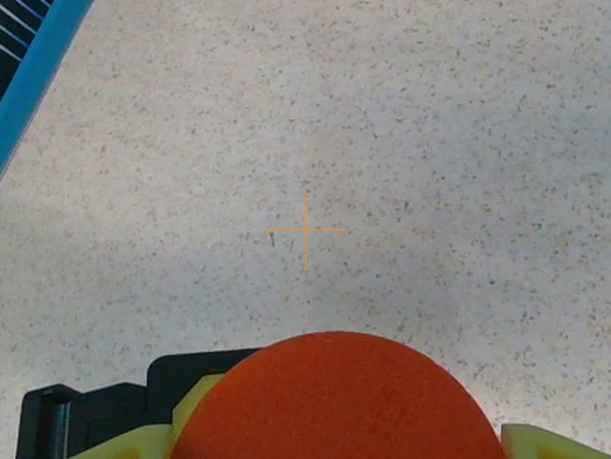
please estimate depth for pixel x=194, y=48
It's about 21.9 inches away.

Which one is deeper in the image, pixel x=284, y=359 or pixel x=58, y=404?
I think pixel x=58, y=404.

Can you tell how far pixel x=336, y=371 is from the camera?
Approximately 3.3 inches.

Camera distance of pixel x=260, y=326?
Estimated at 16.5 inches.

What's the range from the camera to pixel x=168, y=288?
About 18.5 inches from the camera.

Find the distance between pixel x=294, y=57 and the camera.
Somewhere near 19.6 inches.

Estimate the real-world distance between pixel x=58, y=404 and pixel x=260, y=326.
Estimated: 10.4 inches.

